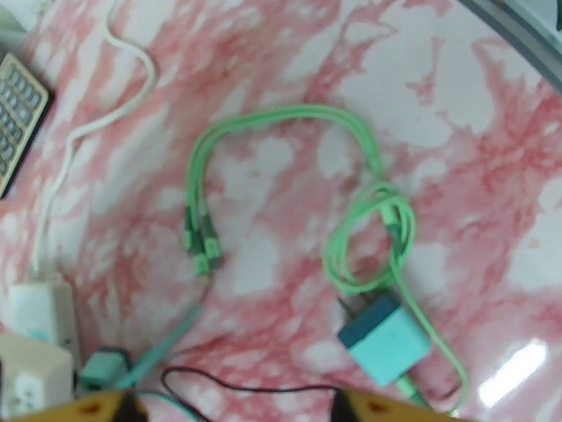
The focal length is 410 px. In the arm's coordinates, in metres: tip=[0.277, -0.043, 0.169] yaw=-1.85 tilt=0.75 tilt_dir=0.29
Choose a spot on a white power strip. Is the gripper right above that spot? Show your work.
White power strip: at (38, 369)
Spot straight below the gripper: (352, 331)
Gap right in the image ~ -0.100 m
Gap up in the image ~ -0.006 m
Image right, in the arm's axes = (cos(yaw), sin(yaw)) = (cos(-1.85), sin(-1.85)) = (-0.276, -0.961)
Image up, in the arm's axes = (-sin(yaw), cos(yaw)) = (0.961, -0.276)
Move = gap right * image right + gap up * image up = -0.100 * (-0.276, -0.961) + (-0.006) * (0.961, -0.276) = (0.022, 0.098) m
New position = tip + move = (0.277, -0.043) + (0.022, 0.098) = (0.299, 0.055) m
Length of the move = sqrt(0.022**2 + 0.098**2) = 0.100 m
Lined up (within 0.02 m)? 0.100 >= 0.02, so no
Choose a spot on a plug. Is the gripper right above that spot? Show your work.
Plug: at (384, 339)
Spot straight below the gripper: (352, 331)
Gap right in the image ~ 0.019 m
Gap up in the image ~ -0.004 m
Image right, in the arm's axes = (cos(yaw), sin(yaw)) = (cos(-1.85), sin(-1.85)) = (-0.276, -0.961)
Image up, in the arm's axes = (-sin(yaw), cos(yaw)) = (0.961, -0.276)
Move = gap right * image right + gap up * image up = 0.019 * (-0.276, -0.961) + (-0.004) * (0.961, -0.276) = (-0.009, -0.017) m
New position = tip + move = (0.277, -0.043) + (-0.009, -0.017) = (0.268, -0.060) m
Length of the move = sqrt((-0.009)**2 + (-0.017)**2) = 0.019 m
Lined up (within 0.02 m)? 0.019 < 0.02, so yes
